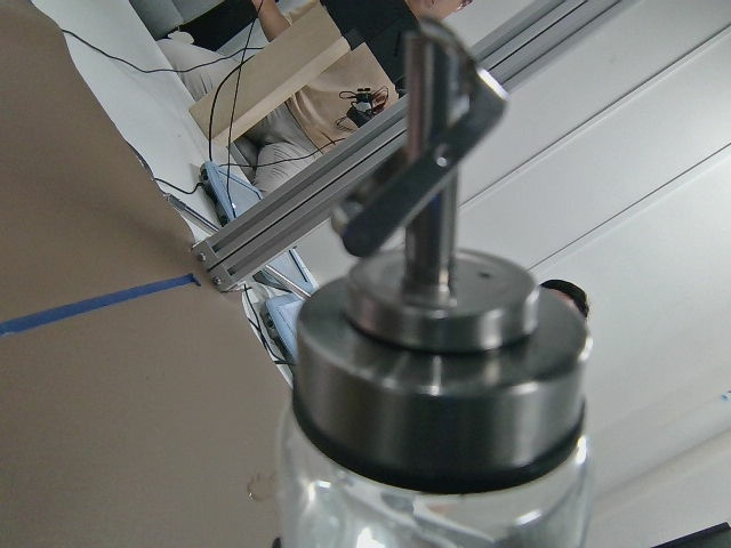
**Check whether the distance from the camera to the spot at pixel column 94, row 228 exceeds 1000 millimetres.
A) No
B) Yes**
A

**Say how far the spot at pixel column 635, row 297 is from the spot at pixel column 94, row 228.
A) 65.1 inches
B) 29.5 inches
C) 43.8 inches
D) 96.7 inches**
D

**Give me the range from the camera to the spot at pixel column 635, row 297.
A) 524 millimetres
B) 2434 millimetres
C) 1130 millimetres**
B

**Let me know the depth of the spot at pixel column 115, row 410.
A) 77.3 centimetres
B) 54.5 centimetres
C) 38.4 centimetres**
C

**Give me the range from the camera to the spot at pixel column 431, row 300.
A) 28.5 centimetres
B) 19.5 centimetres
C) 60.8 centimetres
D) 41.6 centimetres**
B

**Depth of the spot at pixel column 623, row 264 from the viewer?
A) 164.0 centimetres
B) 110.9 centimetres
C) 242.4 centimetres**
C

